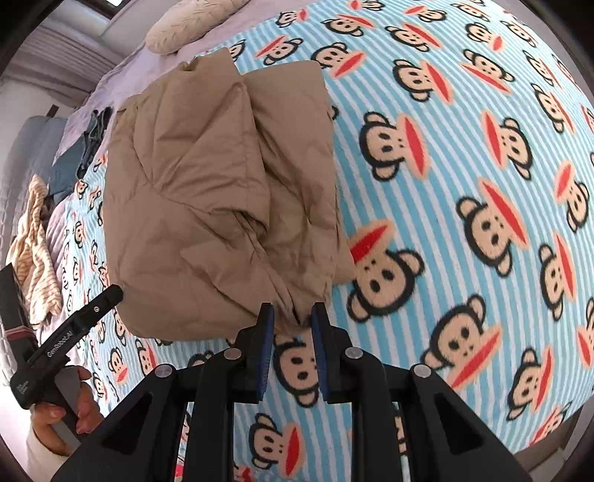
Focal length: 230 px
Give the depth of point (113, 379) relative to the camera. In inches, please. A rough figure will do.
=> Around 12 inches
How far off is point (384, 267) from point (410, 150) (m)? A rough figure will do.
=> Around 0.11 meters
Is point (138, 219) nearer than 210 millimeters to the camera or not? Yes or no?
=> Yes
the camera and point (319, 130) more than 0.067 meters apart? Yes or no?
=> Yes
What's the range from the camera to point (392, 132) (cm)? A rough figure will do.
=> Around 17 centimeters
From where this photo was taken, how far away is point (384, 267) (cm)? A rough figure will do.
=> Around 16 centimeters
